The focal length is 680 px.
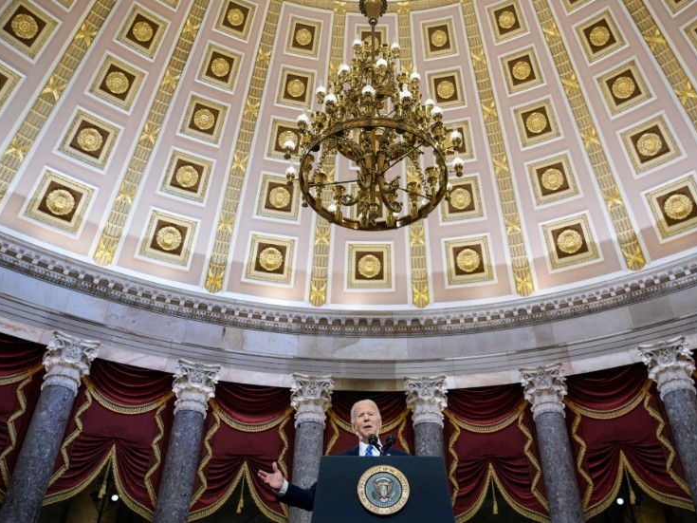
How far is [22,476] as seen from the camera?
1169cm

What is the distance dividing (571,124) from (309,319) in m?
7.63

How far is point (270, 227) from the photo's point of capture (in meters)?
16.7

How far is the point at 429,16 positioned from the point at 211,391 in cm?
1005

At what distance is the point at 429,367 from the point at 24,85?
34.8 ft

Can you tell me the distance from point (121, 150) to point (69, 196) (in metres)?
1.59

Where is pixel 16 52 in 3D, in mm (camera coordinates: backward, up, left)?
(-14543, 4396, 6987)

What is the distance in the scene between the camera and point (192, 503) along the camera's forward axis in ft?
42.6

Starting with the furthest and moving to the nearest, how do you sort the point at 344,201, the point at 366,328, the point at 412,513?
the point at 366,328, the point at 344,201, the point at 412,513

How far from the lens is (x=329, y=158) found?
17.0 m

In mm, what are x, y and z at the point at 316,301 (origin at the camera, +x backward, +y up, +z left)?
(-15987, -936, 755)

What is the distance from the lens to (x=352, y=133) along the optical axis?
17.8 meters

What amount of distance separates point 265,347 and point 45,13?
851 cm

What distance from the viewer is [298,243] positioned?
1666 cm

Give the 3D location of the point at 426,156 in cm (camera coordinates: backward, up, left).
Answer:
(-1691, 263, -195)

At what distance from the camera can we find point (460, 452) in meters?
13.8

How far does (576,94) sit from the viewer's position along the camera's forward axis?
15731mm

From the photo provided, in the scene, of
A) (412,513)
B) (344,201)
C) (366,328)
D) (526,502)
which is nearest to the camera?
(412,513)

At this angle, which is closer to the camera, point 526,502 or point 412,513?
point 412,513

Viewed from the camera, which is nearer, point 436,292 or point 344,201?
point 344,201

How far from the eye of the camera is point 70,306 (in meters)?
13.9

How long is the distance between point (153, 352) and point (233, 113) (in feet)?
20.2

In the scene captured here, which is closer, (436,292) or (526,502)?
(526,502)
